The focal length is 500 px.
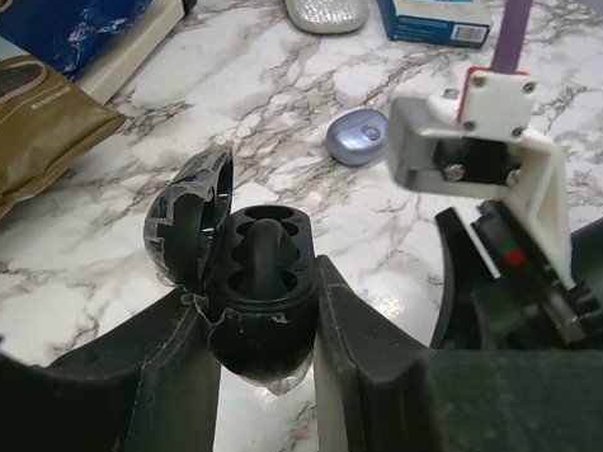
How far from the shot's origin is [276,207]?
0.15 m

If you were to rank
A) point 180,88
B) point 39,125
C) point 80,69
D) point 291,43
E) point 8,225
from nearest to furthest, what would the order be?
point 39,125, point 8,225, point 80,69, point 180,88, point 291,43

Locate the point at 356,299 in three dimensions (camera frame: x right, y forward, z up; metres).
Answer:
(0.011, 0.106, -0.015)

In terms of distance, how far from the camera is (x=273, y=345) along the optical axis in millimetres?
100

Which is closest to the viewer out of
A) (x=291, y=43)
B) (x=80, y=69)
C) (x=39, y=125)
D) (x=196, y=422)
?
(x=196, y=422)

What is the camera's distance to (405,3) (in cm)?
53.7

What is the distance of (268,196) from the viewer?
1.337 feet

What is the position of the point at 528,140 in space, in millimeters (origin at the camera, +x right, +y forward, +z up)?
(70, 152, 26)

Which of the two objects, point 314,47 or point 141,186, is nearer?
point 141,186

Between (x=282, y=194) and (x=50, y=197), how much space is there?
181mm

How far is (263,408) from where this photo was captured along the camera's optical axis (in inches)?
12.51

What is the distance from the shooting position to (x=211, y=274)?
110 millimetres

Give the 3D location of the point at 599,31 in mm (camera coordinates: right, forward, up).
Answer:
(381, 626, 249)

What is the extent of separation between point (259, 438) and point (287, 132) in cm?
25.7

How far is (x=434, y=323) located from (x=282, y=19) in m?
0.37

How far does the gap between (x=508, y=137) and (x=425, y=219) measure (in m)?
0.28

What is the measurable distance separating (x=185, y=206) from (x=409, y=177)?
0.289 ft

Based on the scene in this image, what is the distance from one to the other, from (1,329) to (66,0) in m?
0.27

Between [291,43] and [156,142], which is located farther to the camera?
[291,43]

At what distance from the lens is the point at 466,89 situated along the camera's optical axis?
0.461 ft

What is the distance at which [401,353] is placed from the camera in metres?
0.08

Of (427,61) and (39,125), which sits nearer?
(39,125)

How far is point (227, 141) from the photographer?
0.43 metres
